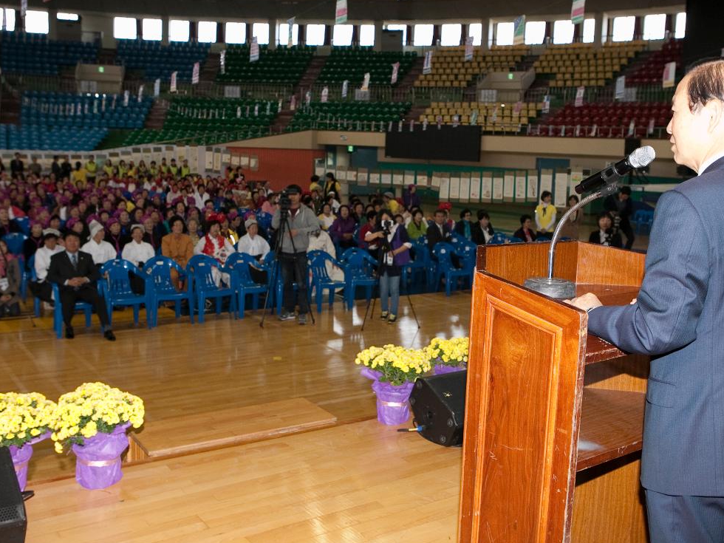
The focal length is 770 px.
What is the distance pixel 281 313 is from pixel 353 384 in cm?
268

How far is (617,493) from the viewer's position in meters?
2.94

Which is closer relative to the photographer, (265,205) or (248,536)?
(248,536)

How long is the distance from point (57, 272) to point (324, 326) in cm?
289

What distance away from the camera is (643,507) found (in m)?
2.94

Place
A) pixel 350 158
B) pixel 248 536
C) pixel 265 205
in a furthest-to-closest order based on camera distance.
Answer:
pixel 350 158 > pixel 265 205 > pixel 248 536

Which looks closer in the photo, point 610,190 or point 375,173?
point 610,190

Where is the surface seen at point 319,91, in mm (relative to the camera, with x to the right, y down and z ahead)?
(-1674, -7101, 30641)

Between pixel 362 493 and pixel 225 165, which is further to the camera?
pixel 225 165

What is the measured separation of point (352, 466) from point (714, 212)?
2.87 m

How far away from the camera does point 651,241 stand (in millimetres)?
1757

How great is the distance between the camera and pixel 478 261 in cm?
237

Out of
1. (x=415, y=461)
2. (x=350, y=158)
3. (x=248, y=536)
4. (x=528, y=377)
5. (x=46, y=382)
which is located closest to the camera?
(x=528, y=377)

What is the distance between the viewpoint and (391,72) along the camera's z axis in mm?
31564

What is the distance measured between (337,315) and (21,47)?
95.4 ft

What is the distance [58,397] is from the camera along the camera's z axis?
612 centimetres

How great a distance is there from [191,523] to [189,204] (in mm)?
11335

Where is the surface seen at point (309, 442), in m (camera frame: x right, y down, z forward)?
(-0.30, 0.99, 4.51)

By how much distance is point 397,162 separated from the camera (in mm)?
27247

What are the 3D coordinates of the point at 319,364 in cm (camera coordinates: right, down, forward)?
(-39, 87, 723)

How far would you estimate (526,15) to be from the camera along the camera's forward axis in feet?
98.3

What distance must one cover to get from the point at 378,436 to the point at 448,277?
6.34 metres

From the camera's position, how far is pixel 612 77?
2631cm
